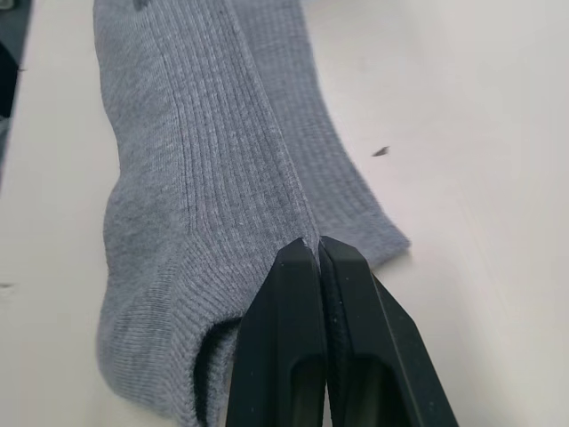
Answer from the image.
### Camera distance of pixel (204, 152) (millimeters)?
approximately 118 millimeters

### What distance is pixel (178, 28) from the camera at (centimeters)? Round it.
approximately 14 centimeters

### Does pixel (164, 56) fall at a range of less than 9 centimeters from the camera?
nope

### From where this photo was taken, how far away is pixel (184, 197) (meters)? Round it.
approximately 0.11 meters

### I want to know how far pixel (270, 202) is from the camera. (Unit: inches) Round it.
approximately 4 inches

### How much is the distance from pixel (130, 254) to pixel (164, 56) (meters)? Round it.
approximately 0.08 meters

